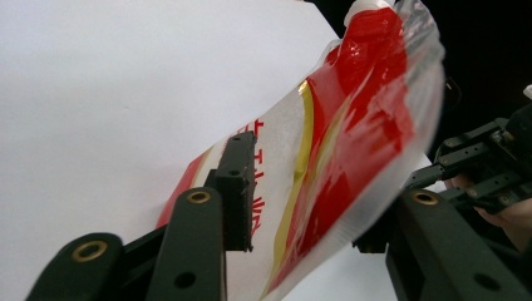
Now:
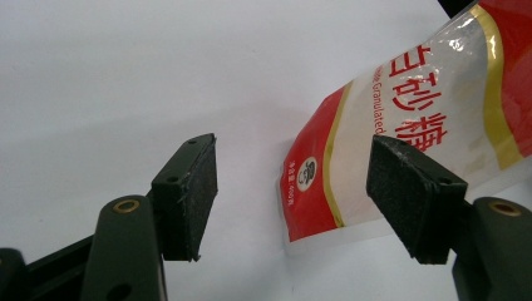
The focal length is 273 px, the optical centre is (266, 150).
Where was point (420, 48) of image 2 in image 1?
[257, 122]
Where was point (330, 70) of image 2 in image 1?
[218, 117]
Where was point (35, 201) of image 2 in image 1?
out of view
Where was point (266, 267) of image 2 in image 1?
out of view
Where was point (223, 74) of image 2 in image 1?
[80, 138]
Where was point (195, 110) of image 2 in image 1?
[34, 188]
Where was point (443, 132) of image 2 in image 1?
[259, 224]
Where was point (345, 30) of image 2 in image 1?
[237, 73]
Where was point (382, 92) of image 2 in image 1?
hidden
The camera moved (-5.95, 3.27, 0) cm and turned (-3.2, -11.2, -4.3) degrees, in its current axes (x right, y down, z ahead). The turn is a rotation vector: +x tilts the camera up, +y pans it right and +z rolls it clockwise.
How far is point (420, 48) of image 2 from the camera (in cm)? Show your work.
Match in image 1: (257, 122)
Lens distortion: small
Without the rotation = (257, 122) rotated by (3.2, 11.2, 4.3) degrees = (314, 107)
Disparity in x = 314 − 420 = -106 px
Pixels from centre = 314 − 266 = 48 px
Depth = (focal length × move right − pixels from centre × move ahead) ÷ disparity = (273 × (-5.95) − 48 × 0) ÷ (-106) = (-1624.35 − 0) ÷ (-106) = -1624.35 ÷ (-106) = 15.3 cm
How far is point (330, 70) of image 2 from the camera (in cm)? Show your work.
Match in image 1: (218, 117)
Lens distortion: small
Without the rotation = (218, 117) rotated by (3.2, 11.2, 4.3) degrees = (275, 100)
Disparity in x = 275 − 330 = -55 px
Pixels from centre = 275 − 266 = 9 px
Depth = (focal length × move right − pixels from centre × move ahead) ÷ disparity = (273 × (-5.95) − 9 × 0) ÷ (-55) = (-1624.35 − 0) ÷ (-55) = -1624.35 ÷ (-55) = 29.5 cm
